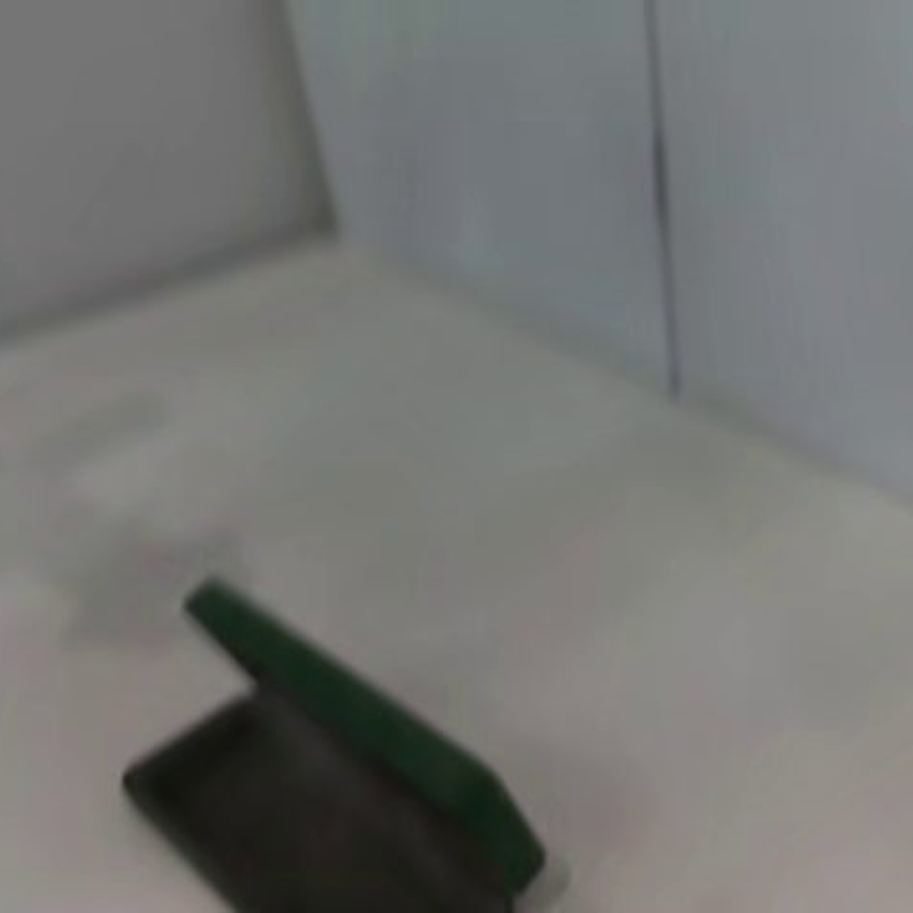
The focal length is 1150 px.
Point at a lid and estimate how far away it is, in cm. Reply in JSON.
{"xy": [455, 780], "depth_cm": 34.5}
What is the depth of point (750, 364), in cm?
62.2
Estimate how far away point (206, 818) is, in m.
0.42
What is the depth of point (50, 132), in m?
0.84
